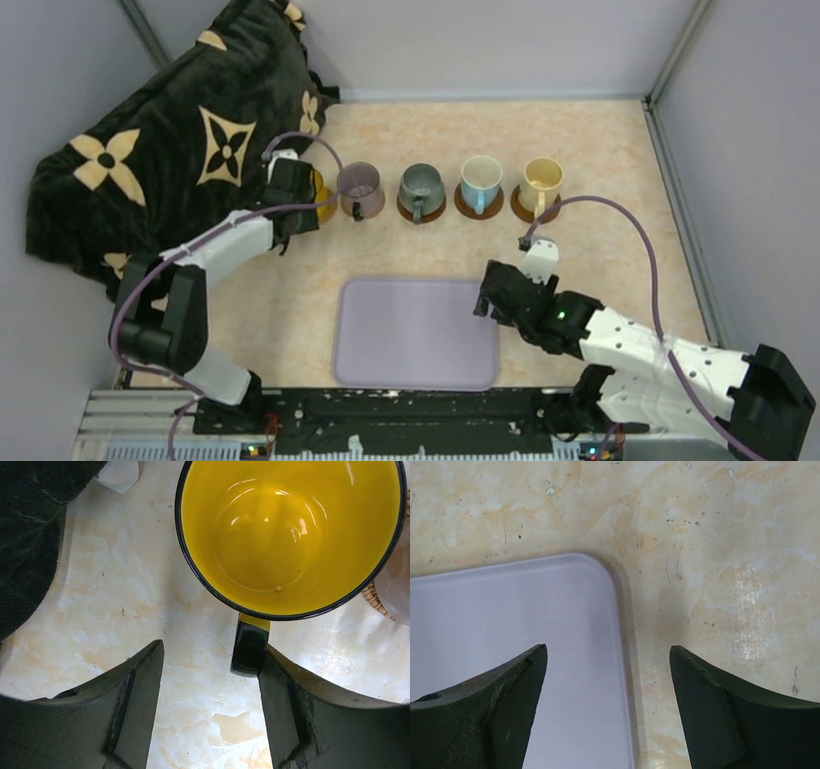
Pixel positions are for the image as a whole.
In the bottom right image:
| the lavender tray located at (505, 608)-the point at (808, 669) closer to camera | The point at (808, 669). |
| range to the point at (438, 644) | 25 cm. |
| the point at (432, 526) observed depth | 24 cm. |
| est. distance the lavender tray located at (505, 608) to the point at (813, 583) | 24 cm. |
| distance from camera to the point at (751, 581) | 18 cm. |
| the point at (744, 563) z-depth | 18 cm. |
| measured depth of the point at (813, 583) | 17 cm. |
